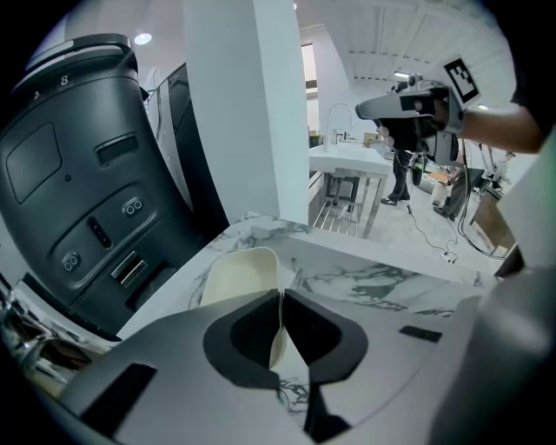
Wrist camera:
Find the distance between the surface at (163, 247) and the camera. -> approx. 34.2cm
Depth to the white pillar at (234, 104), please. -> approx. 19.6cm
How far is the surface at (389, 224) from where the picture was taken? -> approx. 129.1cm
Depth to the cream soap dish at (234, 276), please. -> approx. 13.7cm
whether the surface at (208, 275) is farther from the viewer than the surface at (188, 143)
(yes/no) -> no
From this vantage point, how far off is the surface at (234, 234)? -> approx. 17.5cm
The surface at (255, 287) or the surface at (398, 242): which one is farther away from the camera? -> the surface at (398, 242)
